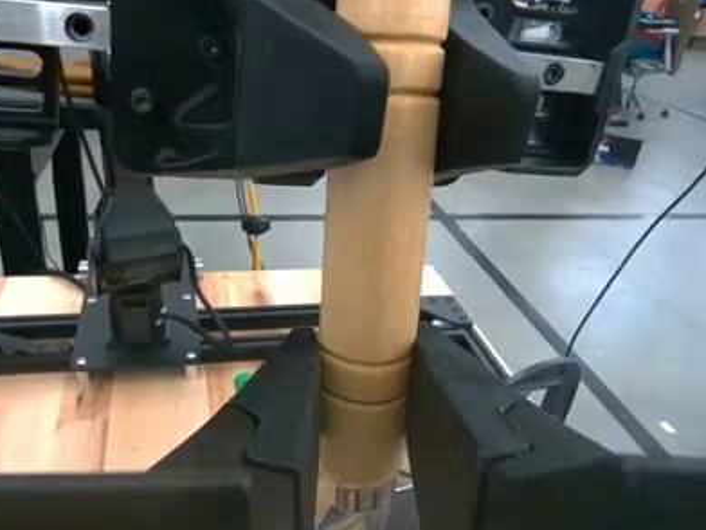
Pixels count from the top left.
Q: Tell me the distance from the viewpoint to point (454,426).
A. 3 cm B. 1 cm C. 7 cm D. 2 cm
A: C. 7 cm
Q: Calculate the distance from point (451,29) to point (130,76).
A. 13 cm B. 7 cm
A: B. 7 cm
Q: What's the range from the camera to point (503,222)?
A. 150 cm B. 322 cm
A: B. 322 cm
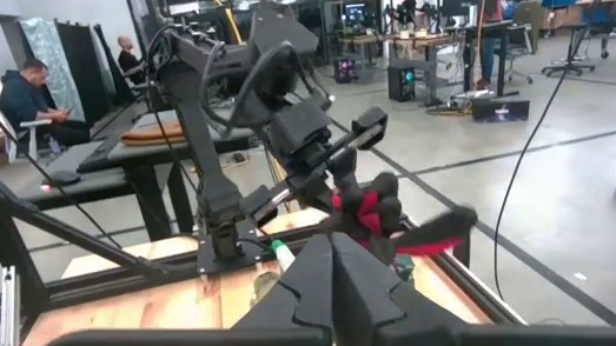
Q: Tell me the distance from the viewpoint to point (438,162).
A. 135 cm B. 339 cm C. 214 cm D. 537 cm
A: B. 339 cm
Q: Calculate the distance from point (438,162) to point (430,12).
A. 175 cm B. 297 cm
A: B. 297 cm
Q: What's the range from the camera to point (430,12)?
A. 539 cm B. 1000 cm
A: A. 539 cm
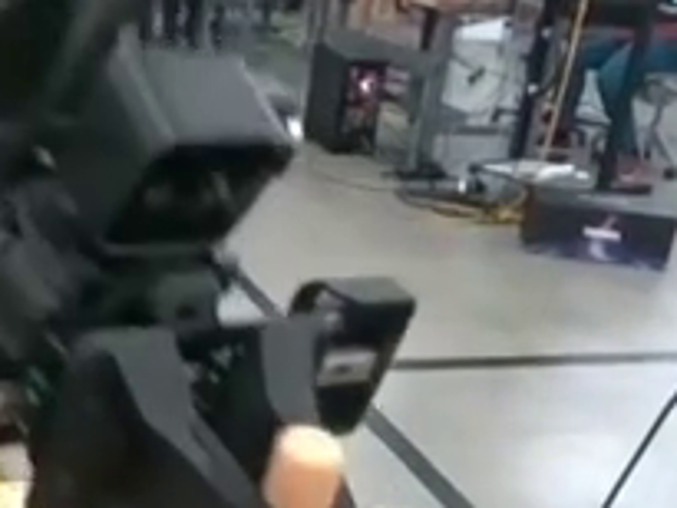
Q: Tell me the distance from the viewpoint to point (605,189).
A. 514 cm B. 791 cm
A: A. 514 cm
Q: Calculate the distance from point (477,61) to point (123,390).
A. 2267 cm B. 283 cm C. 1133 cm D. 566 cm
A: D. 566 cm
Q: What's the range from the camera to point (477,61)?
A. 953 cm B. 214 cm C. 352 cm D. 579 cm
A: D. 579 cm
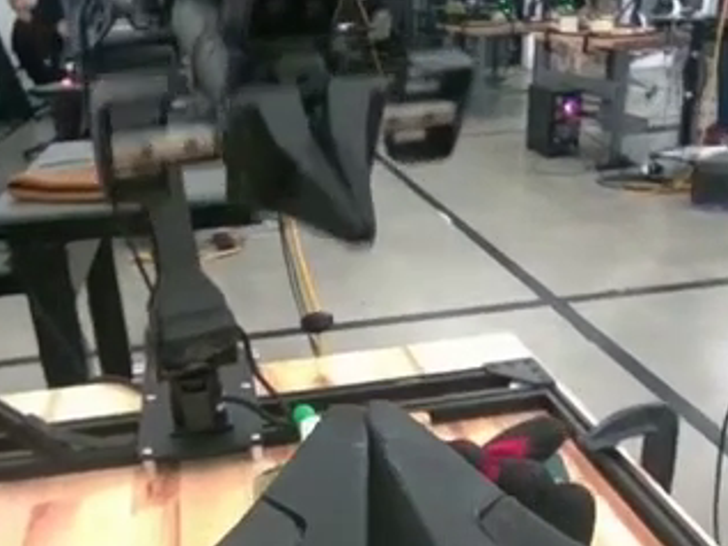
Q: Tell me the distance from the viewpoint to point (19,476).
A. 160 cm B. 106 cm C. 241 cm D. 70 cm
A: D. 70 cm
Q: Calculate the distance from point (364,164) to point (357,471).
A. 15 cm B. 26 cm C. 43 cm
A: B. 26 cm
Q: What's the range from the camera to point (540,338)?
A. 294 cm B. 617 cm
A: A. 294 cm
